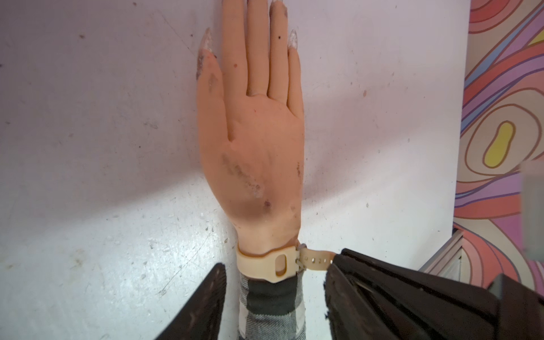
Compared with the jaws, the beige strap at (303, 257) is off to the right.
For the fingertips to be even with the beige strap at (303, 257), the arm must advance 4 centimeters.
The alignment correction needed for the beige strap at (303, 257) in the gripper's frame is 2 centimeters right and 4 centimeters down.
